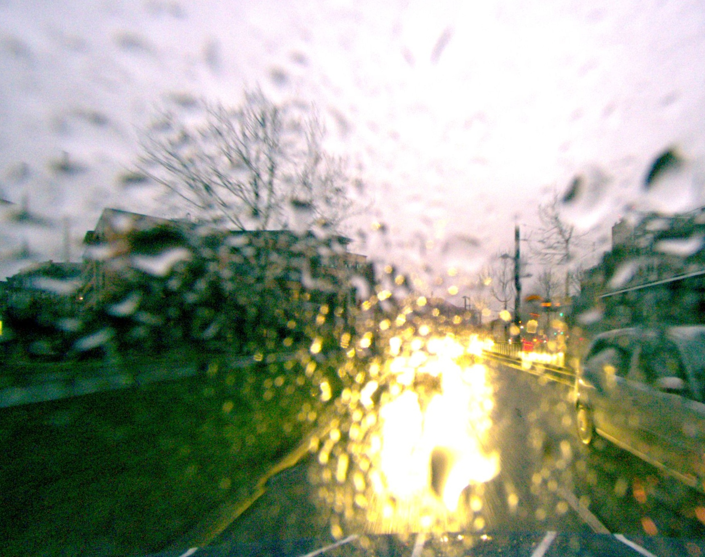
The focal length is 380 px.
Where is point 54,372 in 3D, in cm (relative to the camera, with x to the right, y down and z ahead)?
(-1053, 355, 1573)

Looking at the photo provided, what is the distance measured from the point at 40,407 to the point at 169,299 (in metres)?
21.0

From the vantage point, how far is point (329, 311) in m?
54.1

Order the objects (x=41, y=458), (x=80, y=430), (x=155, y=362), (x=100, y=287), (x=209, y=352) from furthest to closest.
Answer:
(x=100, y=287) > (x=209, y=352) > (x=155, y=362) > (x=80, y=430) > (x=41, y=458)

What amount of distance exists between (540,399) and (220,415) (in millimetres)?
7456

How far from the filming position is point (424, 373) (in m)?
12.2

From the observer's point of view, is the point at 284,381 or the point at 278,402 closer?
the point at 278,402

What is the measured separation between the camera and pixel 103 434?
6.54 meters

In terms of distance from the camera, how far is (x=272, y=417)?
7.39 meters

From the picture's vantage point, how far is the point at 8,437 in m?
6.26

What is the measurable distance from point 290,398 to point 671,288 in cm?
900

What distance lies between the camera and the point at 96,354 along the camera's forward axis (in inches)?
884

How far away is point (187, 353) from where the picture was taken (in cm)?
2859

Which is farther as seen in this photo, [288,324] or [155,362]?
[288,324]

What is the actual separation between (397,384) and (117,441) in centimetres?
739

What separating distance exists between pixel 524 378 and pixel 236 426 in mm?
10573

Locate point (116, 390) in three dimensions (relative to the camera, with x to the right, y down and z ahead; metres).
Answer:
(-6.12, 3.07, 11.20)

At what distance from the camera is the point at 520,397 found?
9330mm

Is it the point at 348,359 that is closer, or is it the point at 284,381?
the point at 284,381

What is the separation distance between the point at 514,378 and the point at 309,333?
4206 cm

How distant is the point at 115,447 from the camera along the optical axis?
580 centimetres

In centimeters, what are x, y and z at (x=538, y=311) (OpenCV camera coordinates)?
(998, 167, 1900)

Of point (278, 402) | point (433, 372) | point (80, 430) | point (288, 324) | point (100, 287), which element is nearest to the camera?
point (80, 430)
